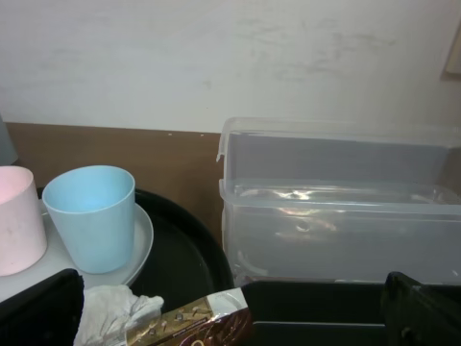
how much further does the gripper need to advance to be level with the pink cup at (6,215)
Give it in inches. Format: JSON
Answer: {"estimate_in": 5.8}
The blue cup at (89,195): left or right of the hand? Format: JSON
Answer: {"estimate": "left"}
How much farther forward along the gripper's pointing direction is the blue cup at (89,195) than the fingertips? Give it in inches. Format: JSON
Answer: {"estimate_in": 7.9}
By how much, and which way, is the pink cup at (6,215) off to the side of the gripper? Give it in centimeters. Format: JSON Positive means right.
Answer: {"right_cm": -18.8}
